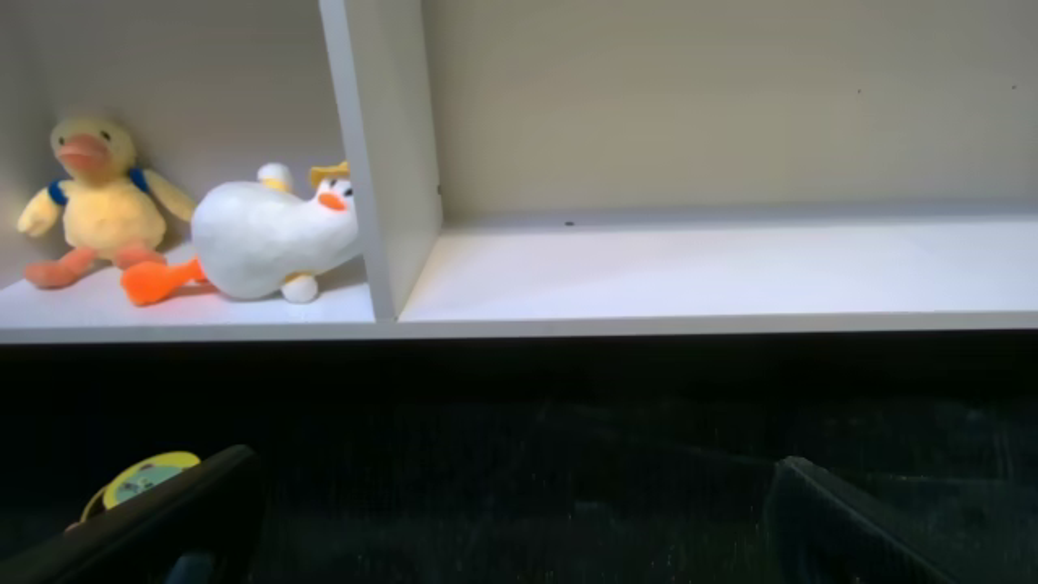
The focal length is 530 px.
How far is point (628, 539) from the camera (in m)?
0.272
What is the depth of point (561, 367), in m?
0.379
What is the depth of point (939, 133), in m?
0.448
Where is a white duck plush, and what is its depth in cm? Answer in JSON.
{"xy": [266, 236], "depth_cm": 32.3}
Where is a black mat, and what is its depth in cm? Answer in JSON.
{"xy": [536, 430], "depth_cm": 33.8}
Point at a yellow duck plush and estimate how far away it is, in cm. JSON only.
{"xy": [81, 193], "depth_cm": 39.6}
